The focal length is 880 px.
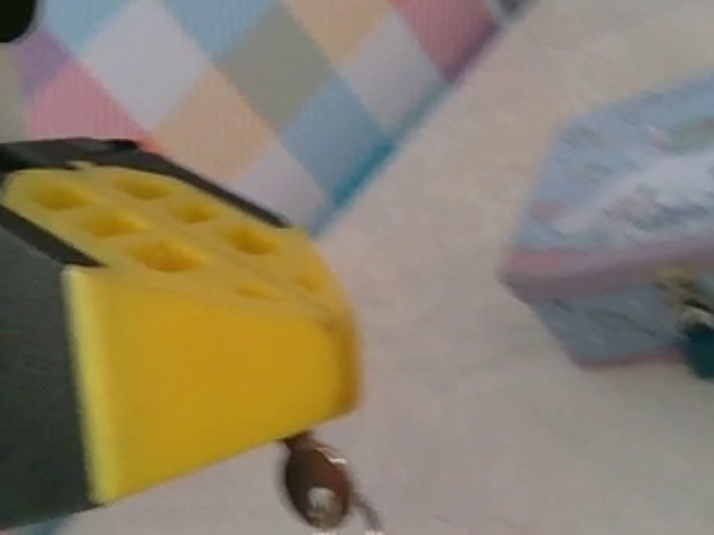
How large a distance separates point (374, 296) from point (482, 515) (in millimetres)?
247

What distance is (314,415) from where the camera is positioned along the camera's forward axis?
12.4 centimetres

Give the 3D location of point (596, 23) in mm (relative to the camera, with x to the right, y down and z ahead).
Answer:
(196, -200, 750)

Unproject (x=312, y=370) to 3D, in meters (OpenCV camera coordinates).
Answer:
(-0.006, 0.014, 0.122)

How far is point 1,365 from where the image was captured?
126 millimetres

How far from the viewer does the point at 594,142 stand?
1.578 ft

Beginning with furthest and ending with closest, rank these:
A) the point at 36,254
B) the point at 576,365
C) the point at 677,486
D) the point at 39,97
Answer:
the point at 39,97, the point at 576,365, the point at 677,486, the point at 36,254

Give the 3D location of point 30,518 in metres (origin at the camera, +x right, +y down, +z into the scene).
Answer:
(-0.050, 0.039, 0.130)

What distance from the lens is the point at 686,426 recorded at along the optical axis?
41.3 centimetres

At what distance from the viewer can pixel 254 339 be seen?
0.392 feet

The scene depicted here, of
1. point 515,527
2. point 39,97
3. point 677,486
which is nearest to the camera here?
point 677,486

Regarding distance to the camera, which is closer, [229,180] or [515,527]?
[515,527]

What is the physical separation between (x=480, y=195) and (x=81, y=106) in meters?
0.34

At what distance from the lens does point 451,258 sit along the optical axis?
2.088 feet

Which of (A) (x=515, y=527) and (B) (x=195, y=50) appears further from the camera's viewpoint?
(B) (x=195, y=50)

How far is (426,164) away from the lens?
766mm

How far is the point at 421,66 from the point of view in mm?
902

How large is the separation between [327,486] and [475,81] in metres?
0.72

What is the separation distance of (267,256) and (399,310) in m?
0.50

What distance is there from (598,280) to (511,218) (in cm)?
21.2

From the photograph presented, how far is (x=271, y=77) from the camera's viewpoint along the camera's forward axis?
2.692ft

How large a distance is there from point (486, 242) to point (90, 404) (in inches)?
20.60

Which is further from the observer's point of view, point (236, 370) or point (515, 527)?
point (515, 527)
